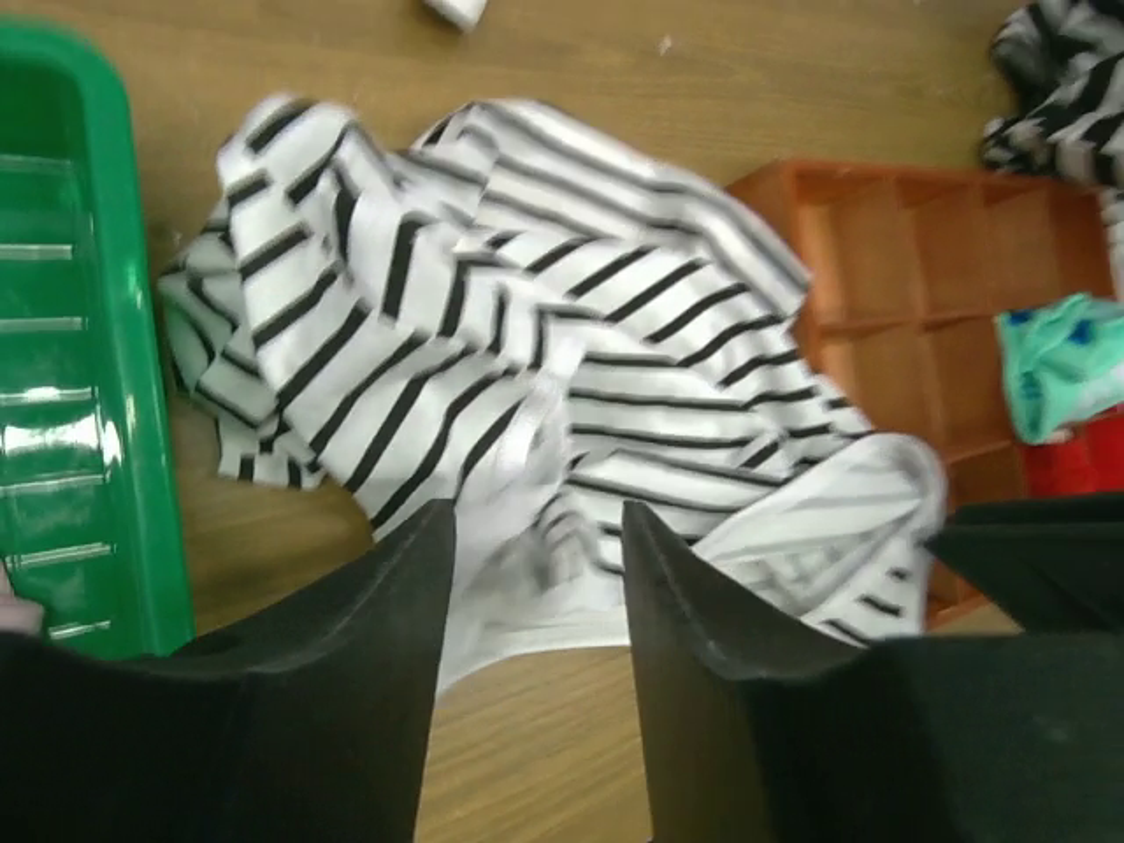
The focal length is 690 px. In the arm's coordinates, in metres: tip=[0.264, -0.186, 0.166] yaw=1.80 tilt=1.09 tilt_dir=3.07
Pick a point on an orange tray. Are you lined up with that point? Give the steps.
Orange tray: pixel (875, 241)
Where the gripper would land if lowered vertically: (368, 521)
Gap right in the image ≈ 0.281 m
Gap up in the image ≈ 0.163 m
Image right, in the arm's axes = (cos(yaw), sin(yaw)) = (cos(1.80), sin(1.80)) = (-0.227, 0.974)
Image up, in the arm's axes = (-sin(yaw), cos(yaw)) = (-0.974, -0.227)
Move = gap right * image right + gap up * image up = 0.281 * (-0.227, 0.974) + 0.163 * (-0.974, -0.227) = (-0.223, 0.237) m
New position = tip + move = (0.264, -0.186) + (-0.223, 0.237) = (0.041, 0.051) m
Length of the move = sqrt((-0.223)^2 + 0.237^2) = 0.325 m
Lined up (within 0.02 m)? 0.325 >= 0.02, so no
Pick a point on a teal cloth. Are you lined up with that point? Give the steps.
Teal cloth: pixel (1063, 350)
Where the gripper would land if lowered vertically: (368, 521)
Gap right in the image ≈ 0.401 m
Gap up in the image ≈ 0.103 m
Image right, in the arm's axes = (cos(yaw), sin(yaw)) = (cos(1.80), sin(1.80)) = (-0.227, 0.974)
Image up, in the arm's axes = (-sin(yaw), cos(yaw)) = (-0.974, -0.227)
Move = gap right * image right + gap up * image up = 0.401 * (-0.227, 0.974) + 0.103 * (-0.974, -0.227) = (-0.191, 0.367) m
New position = tip + move = (0.264, -0.186) + (-0.191, 0.367) = (0.073, 0.181) m
Length of the move = sqrt((-0.191)^2 + 0.367^2) = 0.414 m
Lined up (within 0.02 m)? 0.414 >= 0.02, so no
